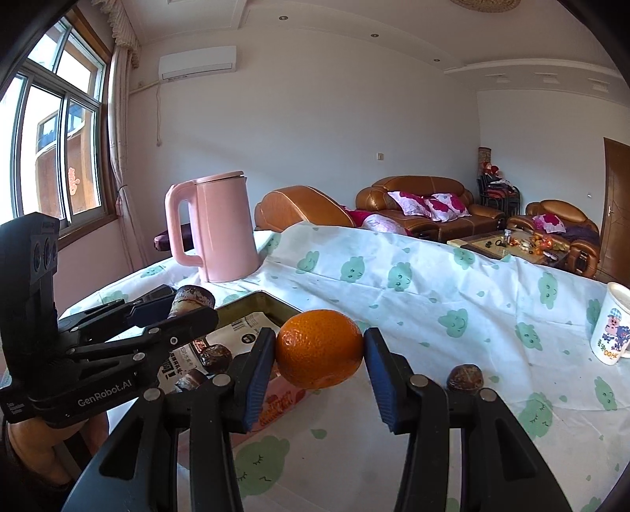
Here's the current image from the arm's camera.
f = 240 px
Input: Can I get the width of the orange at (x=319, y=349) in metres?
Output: 0.042
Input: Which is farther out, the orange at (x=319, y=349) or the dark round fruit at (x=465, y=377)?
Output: dark round fruit
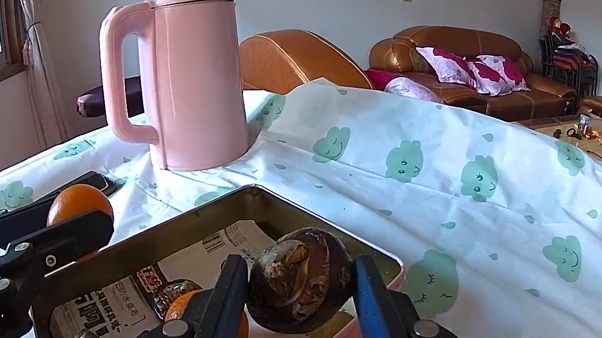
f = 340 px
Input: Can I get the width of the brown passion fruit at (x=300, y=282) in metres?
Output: 0.041
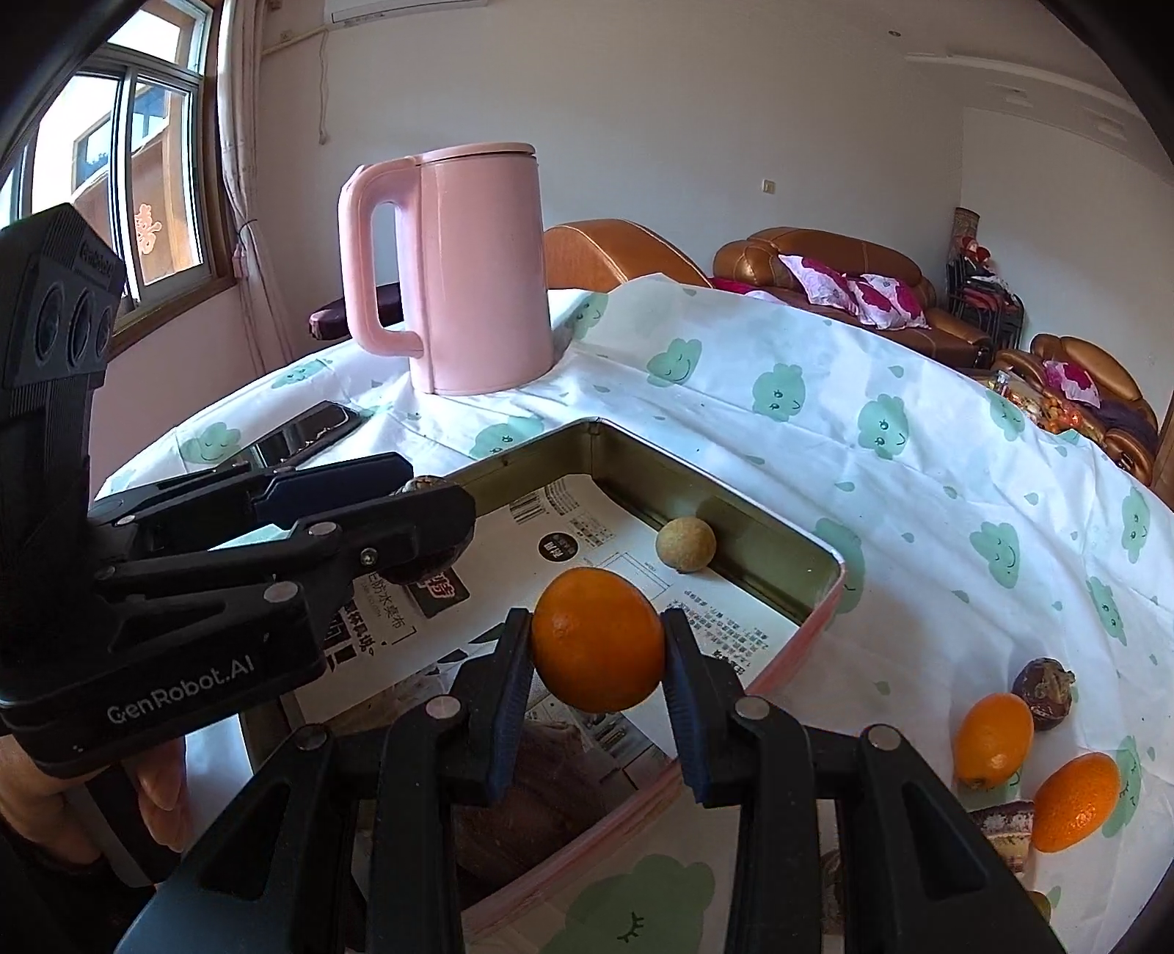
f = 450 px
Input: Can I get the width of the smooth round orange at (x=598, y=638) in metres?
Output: 0.031
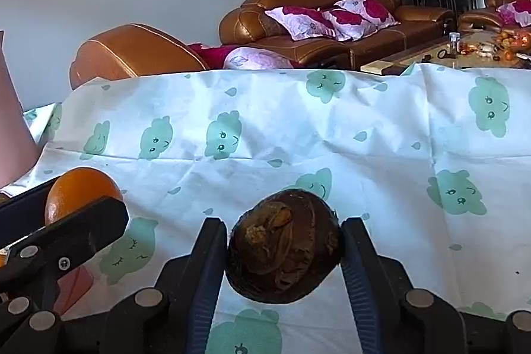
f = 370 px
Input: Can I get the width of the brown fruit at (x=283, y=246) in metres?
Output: 0.041
